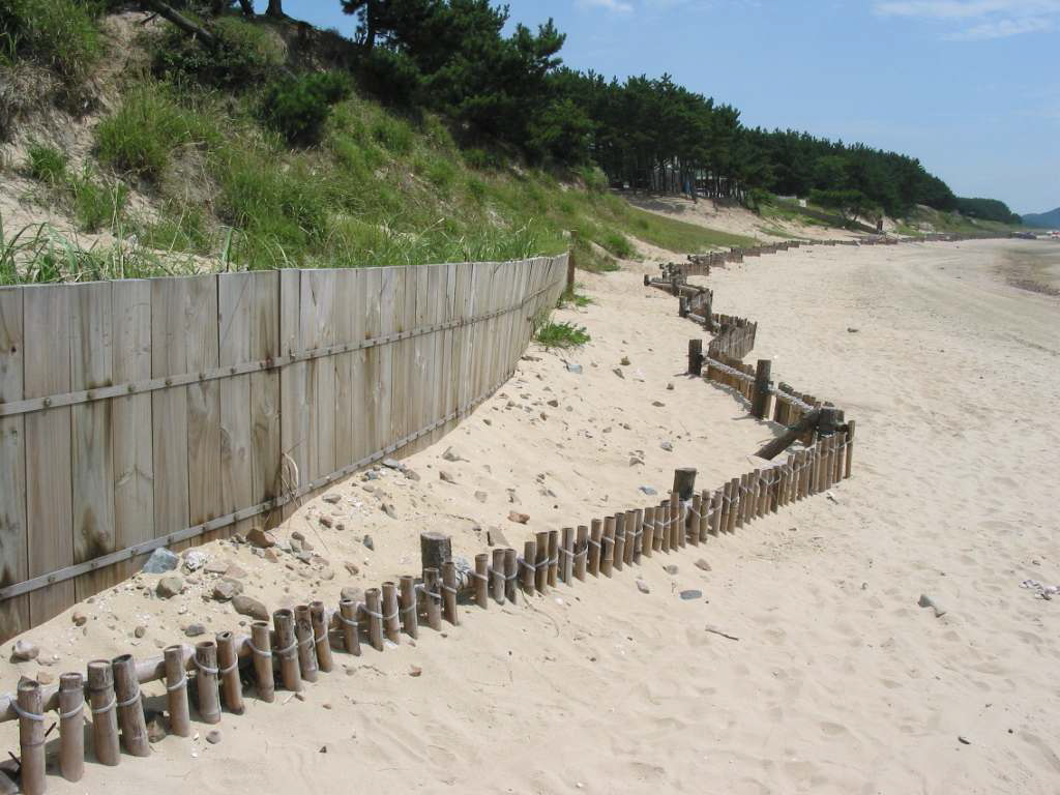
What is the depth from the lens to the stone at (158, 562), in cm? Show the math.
Opposite edges: (144, 563), (179, 562)
Actual span across the view ≈ 16.5 cm
Span in the image = √((179 - 144)² + (563 - 562)²) = 35 px
Focal length ≈ 920 px
Distance from the camera = focal length · actual span / span in the image = 920 · 16.5 / 35 = 433.7 cm
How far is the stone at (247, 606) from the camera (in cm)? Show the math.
Opposite edges: (230, 599), (269, 615)
Actual span across the view ≈ 20.3 cm
Span in the image = √((269 - 230)² + (615 - 599)²) = 42 px
Distance from the camera = focal length · actual span / span in the image = 920 · 20.3 / 42 = 444.7 cm
